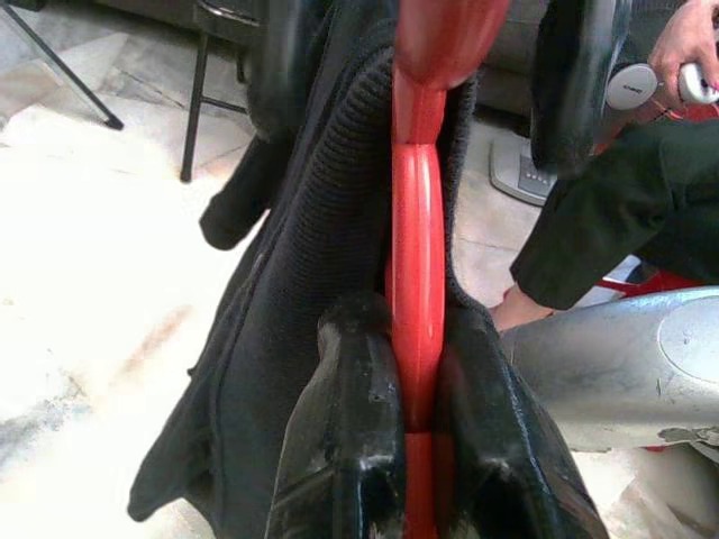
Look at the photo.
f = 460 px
<question>Which sits further from the lens, pixel x=356, y=194 or pixel x=691, y=381?
[1] pixel x=691, y=381
[2] pixel x=356, y=194</question>
<answer>1</answer>
<question>Is pixel x=624, y=238 farther from the camera than pixel x=330, y=204?
[1] Yes
[2] No</question>
<answer>1</answer>
<question>Find the depth of pixel x=448, y=512.
[1] 6.2 centimeters
[2] 3.8 centimeters
[3] 10.2 centimeters</question>
<answer>1</answer>
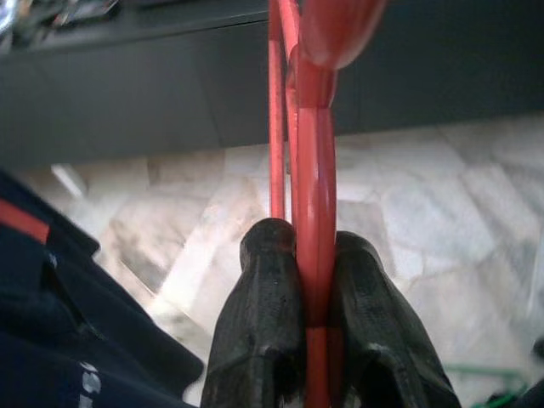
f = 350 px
<question>Which sits further from the lens, pixel x=371, y=299 or pixel x=98, y=148?
[1] pixel x=371, y=299
[2] pixel x=98, y=148</question>
<answer>2</answer>
<question>Is pixel x=287, y=304 farther from the camera than pixel x=361, y=220?
[1] No
[2] Yes</question>
<answer>1</answer>
<question>Find the depth of pixel x=356, y=110.
[1] 194.6 centimeters
[2] 424.7 centimeters
[3] 89.1 centimeters</question>
<answer>3</answer>
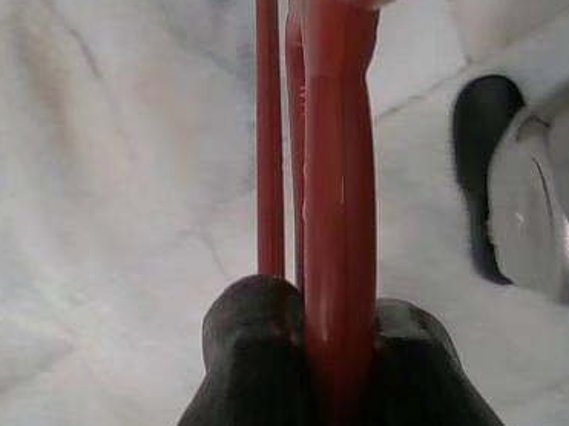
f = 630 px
<question>Which sits further from the lens, pixel x=232, y=34 or pixel x=39, y=425?
[1] pixel x=232, y=34
[2] pixel x=39, y=425</question>
<answer>2</answer>
<question>Is pixel x=207, y=132 farther from the camera than pixel x=345, y=379?
[1] No
[2] Yes</question>
<answer>2</answer>
<question>Find the depth of pixel x=471, y=247.
[1] 61.6 centimeters
[2] 92.2 centimeters</question>
<answer>1</answer>
